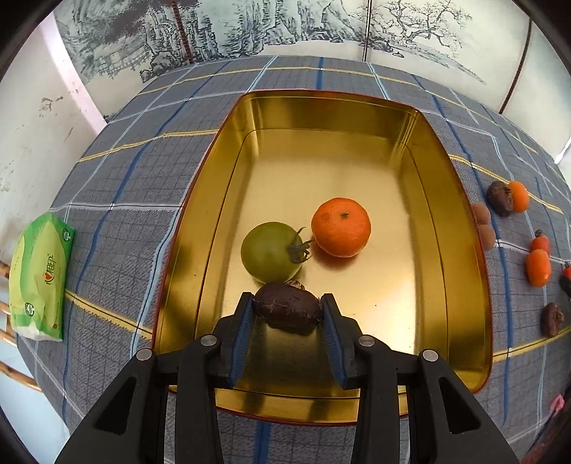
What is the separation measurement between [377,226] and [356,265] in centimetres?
3.8

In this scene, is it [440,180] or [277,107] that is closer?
[440,180]

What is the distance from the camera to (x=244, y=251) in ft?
0.41

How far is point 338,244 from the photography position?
12.8cm

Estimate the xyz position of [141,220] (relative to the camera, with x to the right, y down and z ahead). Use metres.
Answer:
(-0.135, -0.019, 0.172)

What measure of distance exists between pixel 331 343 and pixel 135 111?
478 mm

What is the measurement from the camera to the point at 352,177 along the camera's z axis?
0.589ft

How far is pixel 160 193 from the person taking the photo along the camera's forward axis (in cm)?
18.5

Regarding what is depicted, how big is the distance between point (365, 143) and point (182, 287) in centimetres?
20.7

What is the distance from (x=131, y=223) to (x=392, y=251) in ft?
0.75

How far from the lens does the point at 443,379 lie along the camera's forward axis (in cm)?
4.9

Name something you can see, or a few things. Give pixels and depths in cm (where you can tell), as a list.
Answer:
- dark brown water chestnut (287, 309)
- green tissue pack (36, 273)
- orange mandarin (340, 227): 12.6 cm
- green tomato (270, 250): 11.7 cm
- gold tin tray (424, 256): 14.5 cm

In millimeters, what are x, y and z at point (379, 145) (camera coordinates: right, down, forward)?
(97, -100, 197)

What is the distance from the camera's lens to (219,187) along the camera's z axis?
15.8 cm

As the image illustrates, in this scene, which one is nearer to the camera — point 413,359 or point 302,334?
point 413,359

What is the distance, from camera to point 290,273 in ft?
0.40

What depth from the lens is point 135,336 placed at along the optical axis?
4.93 inches

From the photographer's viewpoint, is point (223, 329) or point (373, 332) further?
point (373, 332)
